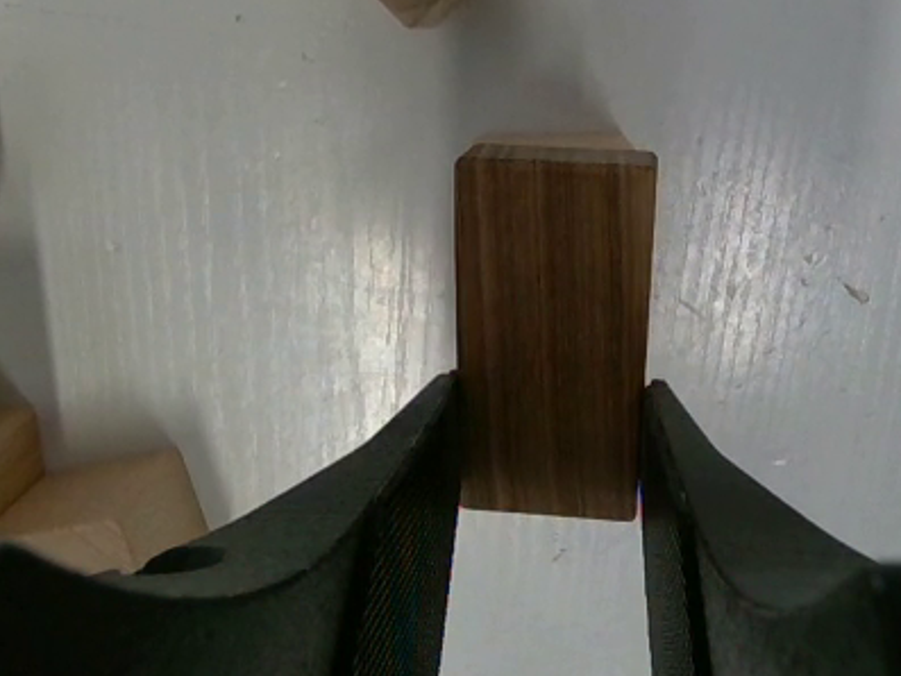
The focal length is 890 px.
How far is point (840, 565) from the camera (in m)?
0.075
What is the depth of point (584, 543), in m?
0.204
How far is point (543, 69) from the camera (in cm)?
17.4
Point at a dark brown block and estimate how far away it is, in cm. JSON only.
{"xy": [557, 212], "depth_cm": 13.6}
